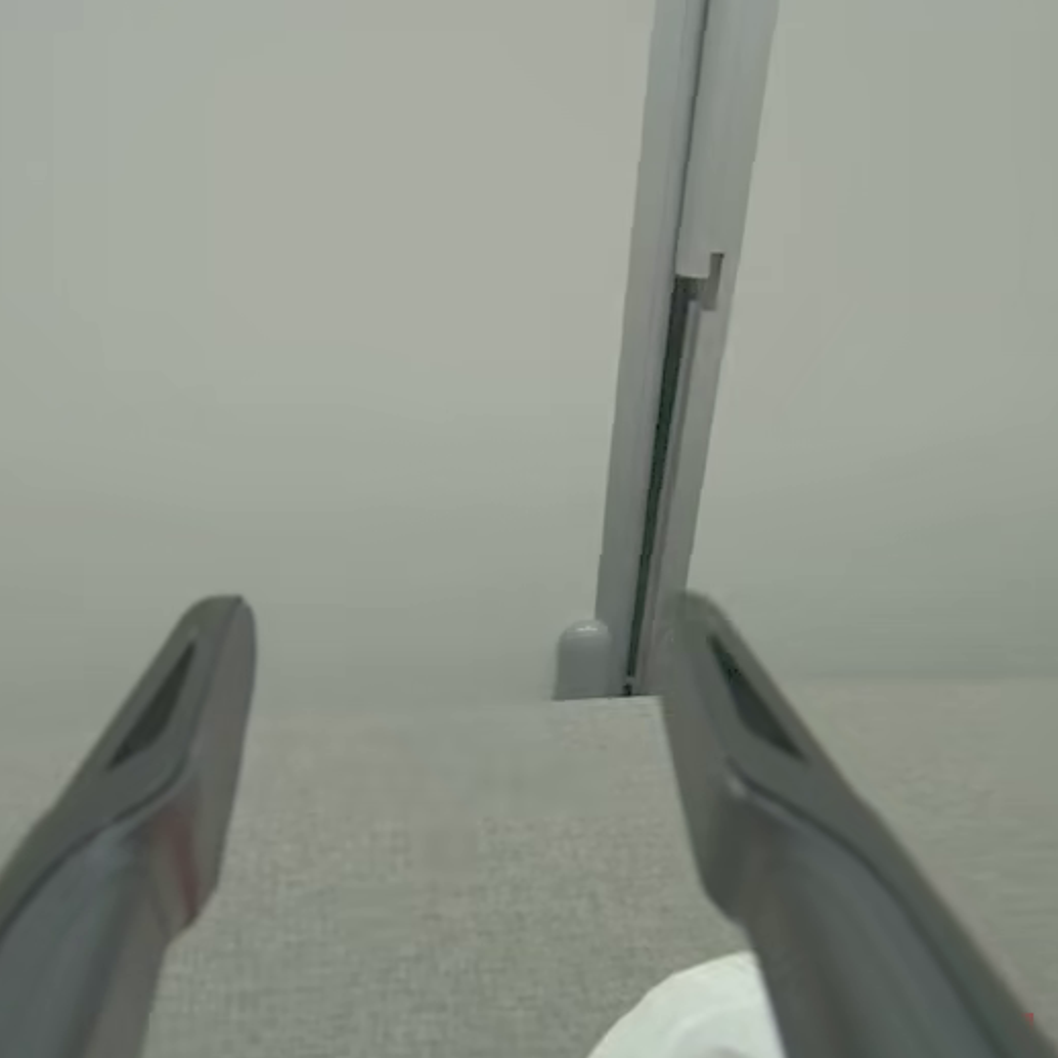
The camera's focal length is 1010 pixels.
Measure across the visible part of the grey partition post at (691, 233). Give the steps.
Real size: about 6.7 cm
Edge pixels: (634, 226), (742, 241)
Size in pixels = sqrt((742 - 634)^2 + (241 - 226)^2) = 109 px
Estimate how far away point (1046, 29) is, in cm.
58.8
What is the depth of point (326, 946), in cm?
28.0
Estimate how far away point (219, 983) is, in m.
0.267
